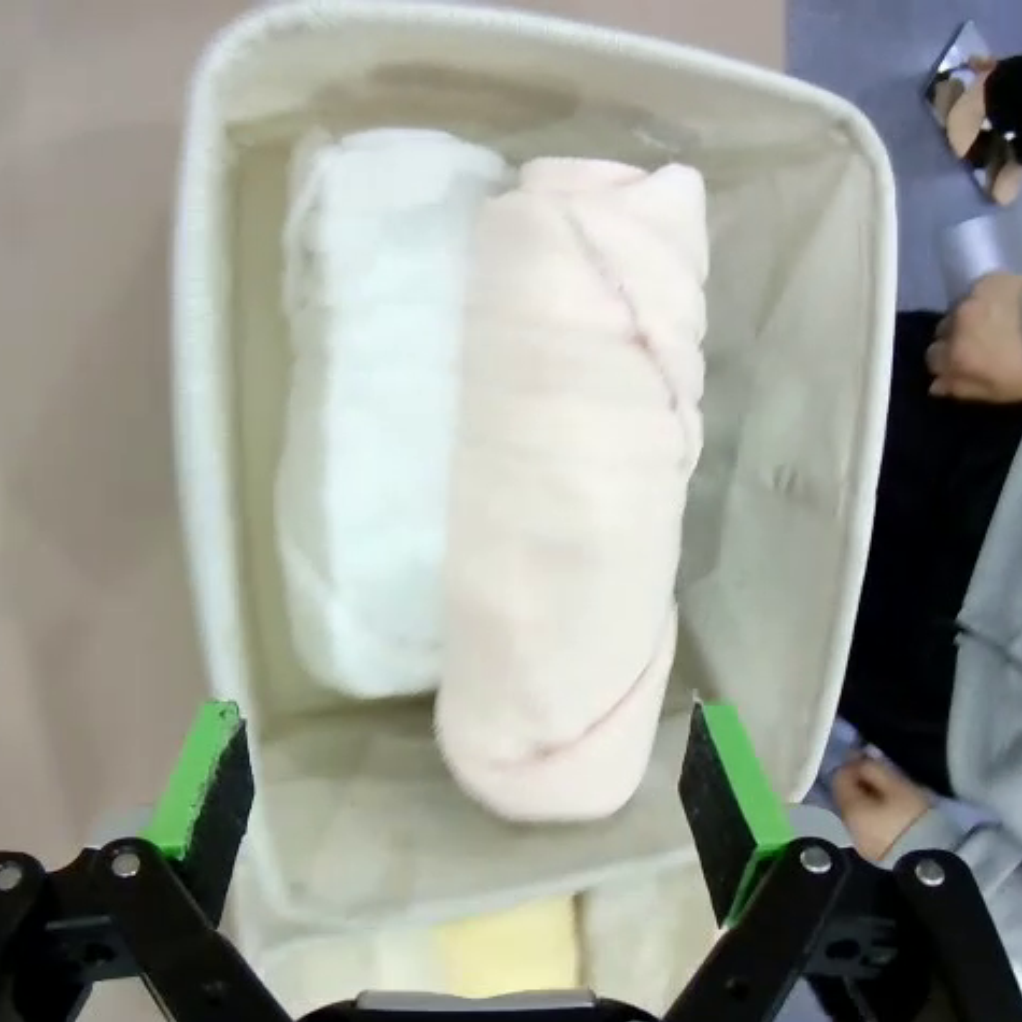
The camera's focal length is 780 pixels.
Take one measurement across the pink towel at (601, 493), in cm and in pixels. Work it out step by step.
Real size ≈ 7.2 cm
Opposite edges: (452, 481), (683, 500)
Size in the image = √((683 − 452)² + (500 − 481)²) = 232 px
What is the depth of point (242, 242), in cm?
28.7
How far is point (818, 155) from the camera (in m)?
0.24
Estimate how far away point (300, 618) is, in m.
0.28
